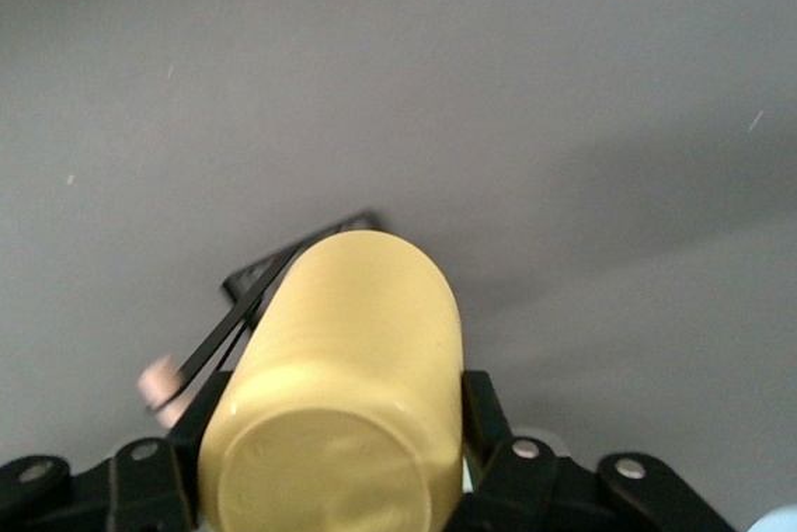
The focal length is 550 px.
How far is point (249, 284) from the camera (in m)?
0.414
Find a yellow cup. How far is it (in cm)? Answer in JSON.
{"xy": [343, 390], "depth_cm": 11.0}
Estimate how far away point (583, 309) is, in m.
0.376
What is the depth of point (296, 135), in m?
0.373
